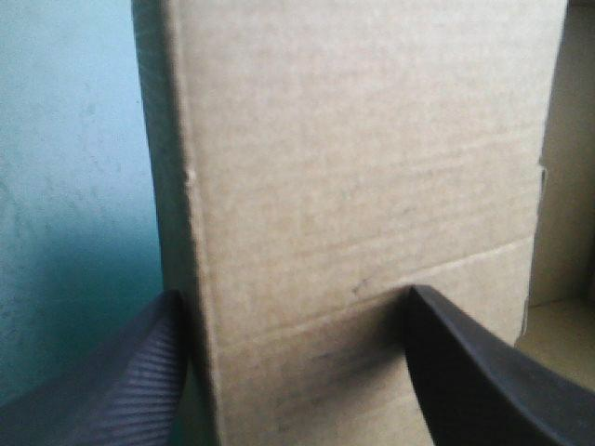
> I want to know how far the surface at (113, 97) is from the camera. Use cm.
about 34.8 centimeters
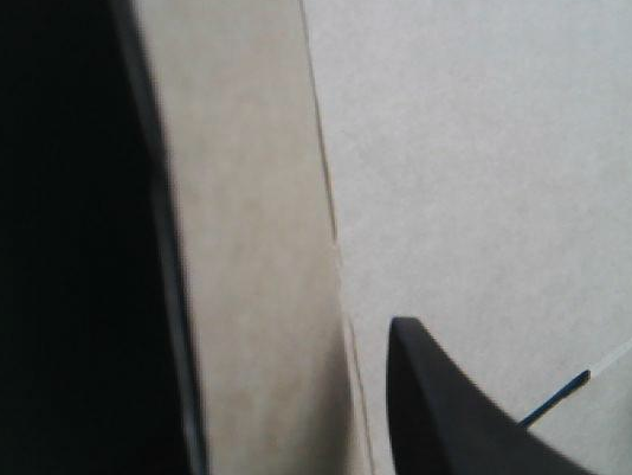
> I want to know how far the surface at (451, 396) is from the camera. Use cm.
about 8.7 centimeters
